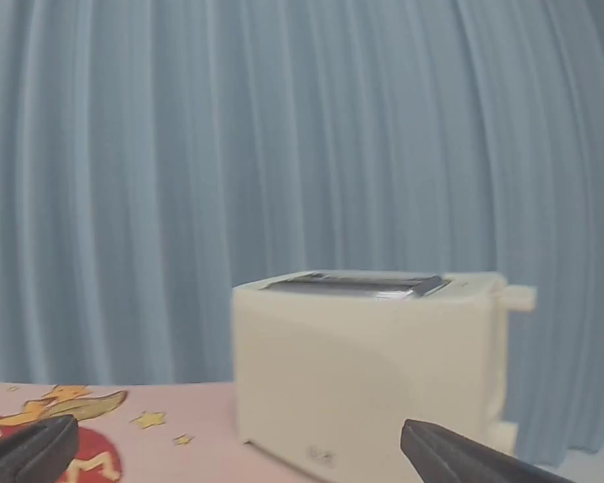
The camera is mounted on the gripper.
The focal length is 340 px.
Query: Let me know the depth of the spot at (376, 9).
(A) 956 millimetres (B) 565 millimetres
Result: A
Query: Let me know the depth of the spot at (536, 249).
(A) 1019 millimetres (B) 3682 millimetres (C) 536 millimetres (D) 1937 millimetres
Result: A
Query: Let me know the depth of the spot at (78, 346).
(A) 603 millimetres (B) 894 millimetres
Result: B
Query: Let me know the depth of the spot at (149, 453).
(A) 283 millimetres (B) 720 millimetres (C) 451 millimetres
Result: A
